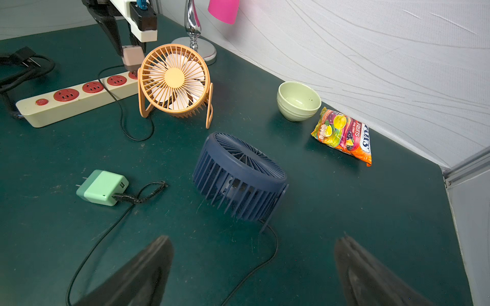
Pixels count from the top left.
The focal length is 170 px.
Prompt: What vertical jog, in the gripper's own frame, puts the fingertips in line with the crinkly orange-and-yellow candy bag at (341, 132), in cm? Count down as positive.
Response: 6.7

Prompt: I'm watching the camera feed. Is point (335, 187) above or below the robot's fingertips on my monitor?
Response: above

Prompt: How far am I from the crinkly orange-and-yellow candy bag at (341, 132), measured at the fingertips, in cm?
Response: 41.4

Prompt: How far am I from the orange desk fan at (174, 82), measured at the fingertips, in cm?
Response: 35.2

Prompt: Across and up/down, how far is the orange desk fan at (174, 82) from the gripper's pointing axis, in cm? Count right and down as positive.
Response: -16.1, -4.7

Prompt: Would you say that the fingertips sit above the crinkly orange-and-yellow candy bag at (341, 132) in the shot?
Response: no

